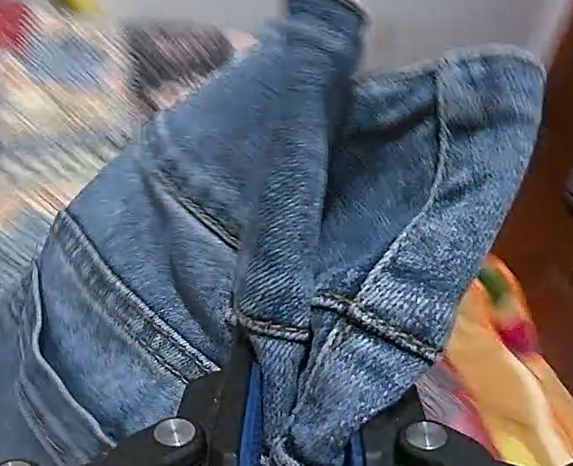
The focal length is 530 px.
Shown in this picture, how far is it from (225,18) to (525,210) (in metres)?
1.174

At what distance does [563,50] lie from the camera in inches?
79.37

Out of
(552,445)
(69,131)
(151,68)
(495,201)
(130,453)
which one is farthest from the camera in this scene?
(151,68)

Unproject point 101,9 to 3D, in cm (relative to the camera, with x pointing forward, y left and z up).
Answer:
(138.3, 55.1, 64.6)

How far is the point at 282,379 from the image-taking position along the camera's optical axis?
0.096m

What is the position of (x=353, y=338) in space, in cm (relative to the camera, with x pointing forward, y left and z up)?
(9.0, -1.1, -1.8)

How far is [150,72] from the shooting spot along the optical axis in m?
0.646

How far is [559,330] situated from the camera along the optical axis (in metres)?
1.266

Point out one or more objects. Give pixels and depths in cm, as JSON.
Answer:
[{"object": "jeans", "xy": [284, 231], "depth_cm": 10.5}]

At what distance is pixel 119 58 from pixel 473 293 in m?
0.531

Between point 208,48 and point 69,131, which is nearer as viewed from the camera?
point 69,131

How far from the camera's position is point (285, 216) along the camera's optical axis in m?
0.107

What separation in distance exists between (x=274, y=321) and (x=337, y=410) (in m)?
0.022

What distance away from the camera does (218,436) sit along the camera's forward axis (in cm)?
8.0

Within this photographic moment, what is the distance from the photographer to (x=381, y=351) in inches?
3.47

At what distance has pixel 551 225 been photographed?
1.621 metres

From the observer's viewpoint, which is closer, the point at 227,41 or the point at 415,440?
the point at 415,440
